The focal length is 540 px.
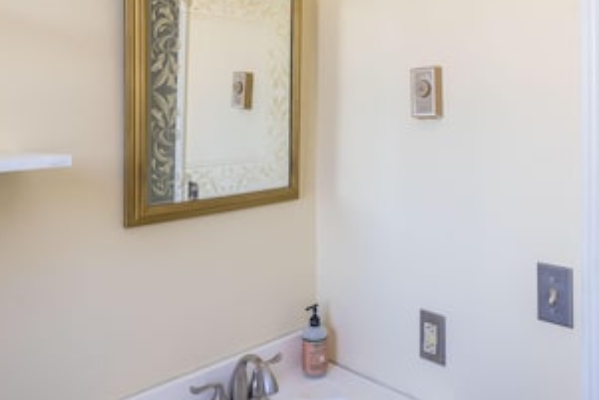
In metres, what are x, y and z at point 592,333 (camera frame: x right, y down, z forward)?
(0.57, 0.25, 1.04)

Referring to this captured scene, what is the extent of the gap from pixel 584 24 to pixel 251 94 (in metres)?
0.81

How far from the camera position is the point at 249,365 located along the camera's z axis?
1.46 metres

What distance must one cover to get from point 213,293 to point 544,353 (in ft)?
2.61

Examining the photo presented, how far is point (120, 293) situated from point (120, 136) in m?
0.35

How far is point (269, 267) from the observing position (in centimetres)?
156

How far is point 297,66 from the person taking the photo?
1495mm

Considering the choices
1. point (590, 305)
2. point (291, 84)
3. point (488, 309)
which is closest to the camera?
point (590, 305)

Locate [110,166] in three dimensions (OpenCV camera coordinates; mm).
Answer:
(-406, -83, 1242)

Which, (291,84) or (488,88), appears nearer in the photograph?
(488,88)

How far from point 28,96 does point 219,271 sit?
61cm

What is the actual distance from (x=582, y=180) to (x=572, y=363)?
373mm

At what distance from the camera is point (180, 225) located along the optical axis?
137 cm

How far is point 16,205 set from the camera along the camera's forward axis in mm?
1137

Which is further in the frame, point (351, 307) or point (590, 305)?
point (351, 307)

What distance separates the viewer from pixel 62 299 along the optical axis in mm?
1221

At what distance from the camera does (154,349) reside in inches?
53.7

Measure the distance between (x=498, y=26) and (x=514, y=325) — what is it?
25.7 inches

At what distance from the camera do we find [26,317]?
1180mm

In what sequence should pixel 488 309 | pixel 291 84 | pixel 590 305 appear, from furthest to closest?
pixel 291 84 > pixel 488 309 > pixel 590 305

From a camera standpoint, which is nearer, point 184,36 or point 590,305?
point 590,305

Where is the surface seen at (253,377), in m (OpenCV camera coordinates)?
(-0.10, 0.43, 1.45)

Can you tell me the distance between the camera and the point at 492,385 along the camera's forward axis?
1.25 meters
